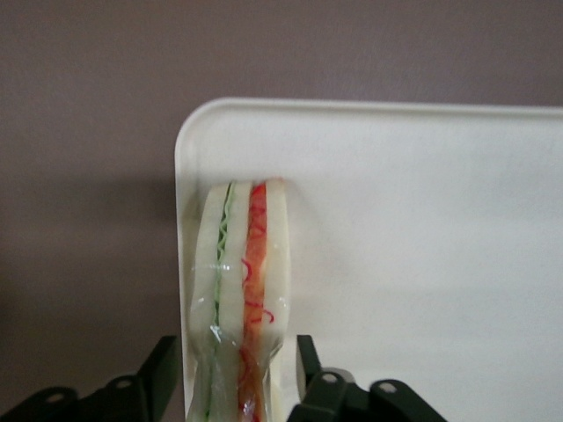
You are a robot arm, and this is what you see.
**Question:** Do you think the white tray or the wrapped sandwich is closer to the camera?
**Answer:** The wrapped sandwich

